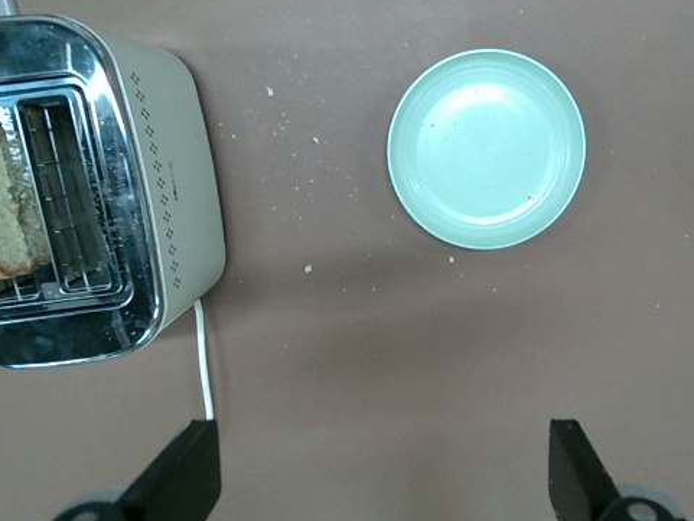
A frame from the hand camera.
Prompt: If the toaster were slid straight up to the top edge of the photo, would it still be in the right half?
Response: no

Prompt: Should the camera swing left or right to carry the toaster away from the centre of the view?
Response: right

